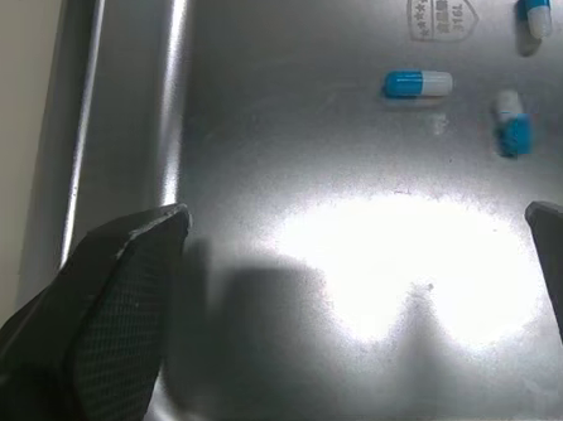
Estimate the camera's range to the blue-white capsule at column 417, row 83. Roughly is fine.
Approximately 14 centimeters.

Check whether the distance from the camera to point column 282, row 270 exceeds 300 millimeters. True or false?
False.

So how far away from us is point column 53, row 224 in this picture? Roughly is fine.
Approximately 12 centimeters.

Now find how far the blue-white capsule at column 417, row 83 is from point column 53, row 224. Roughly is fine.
Approximately 10 centimeters.

